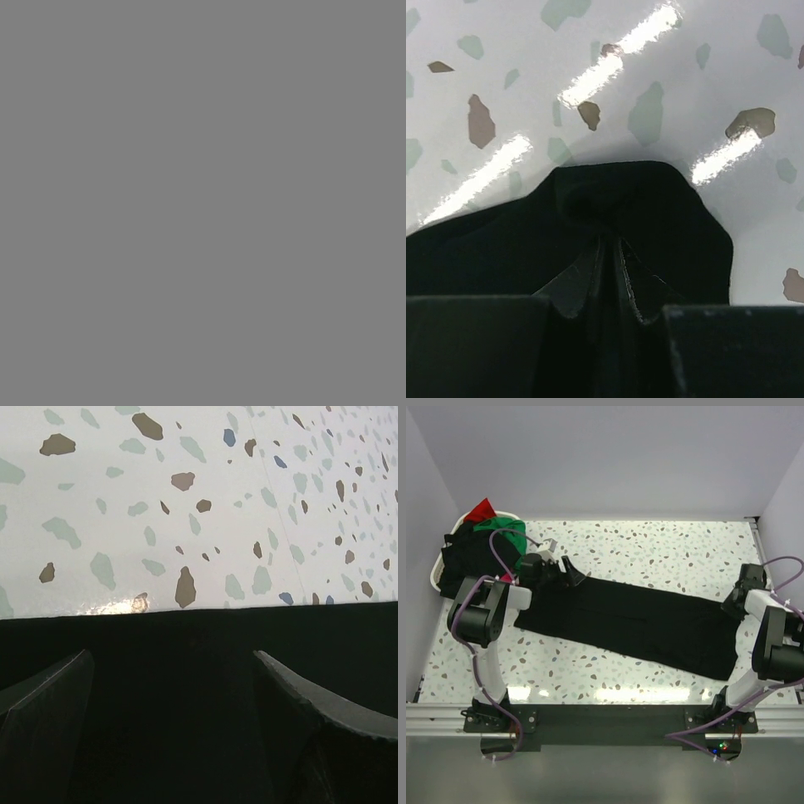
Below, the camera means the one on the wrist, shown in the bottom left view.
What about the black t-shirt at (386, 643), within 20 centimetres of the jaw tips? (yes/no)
No

